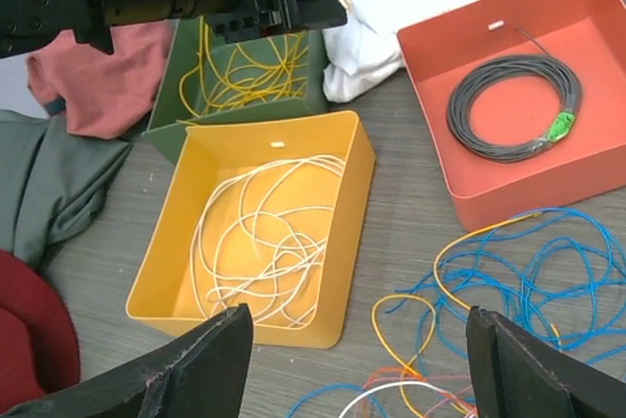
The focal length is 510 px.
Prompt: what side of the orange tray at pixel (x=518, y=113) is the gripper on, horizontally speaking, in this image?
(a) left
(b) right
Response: a

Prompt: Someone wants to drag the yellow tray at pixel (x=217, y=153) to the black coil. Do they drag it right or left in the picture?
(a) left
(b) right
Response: b

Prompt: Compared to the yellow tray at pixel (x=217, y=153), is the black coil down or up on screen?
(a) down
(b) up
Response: b

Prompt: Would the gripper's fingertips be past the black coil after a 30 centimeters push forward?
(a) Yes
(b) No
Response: b

